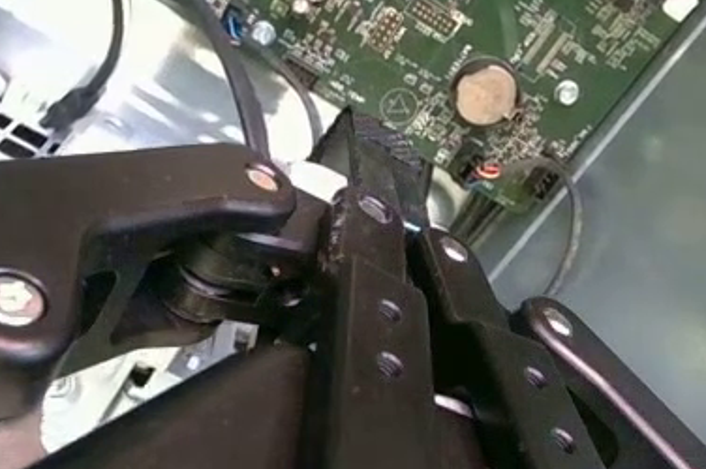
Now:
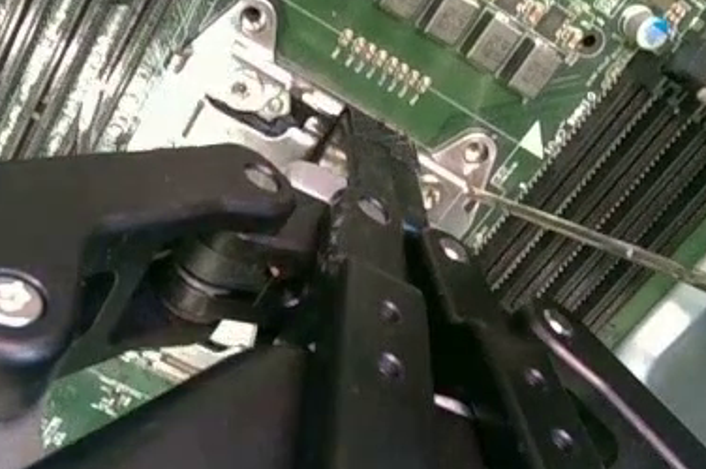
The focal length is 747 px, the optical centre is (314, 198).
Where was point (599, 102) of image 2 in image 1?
out of view
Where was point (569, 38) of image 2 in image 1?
out of view
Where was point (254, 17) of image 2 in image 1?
out of view
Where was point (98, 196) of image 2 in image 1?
on the gripper
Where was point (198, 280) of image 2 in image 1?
moved
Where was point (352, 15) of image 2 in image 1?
out of view
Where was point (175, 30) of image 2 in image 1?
out of view
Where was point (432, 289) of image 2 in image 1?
on the gripper
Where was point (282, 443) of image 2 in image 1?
on the gripper
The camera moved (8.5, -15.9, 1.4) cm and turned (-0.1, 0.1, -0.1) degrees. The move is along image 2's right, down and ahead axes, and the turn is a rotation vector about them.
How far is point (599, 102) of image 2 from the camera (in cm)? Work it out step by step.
Match in image 1: out of view, so can't triangulate
Depth: about 16.0 cm
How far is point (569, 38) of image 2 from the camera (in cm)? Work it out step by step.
Match in image 1: out of view, so can't triangulate
Depth: about 15.3 cm
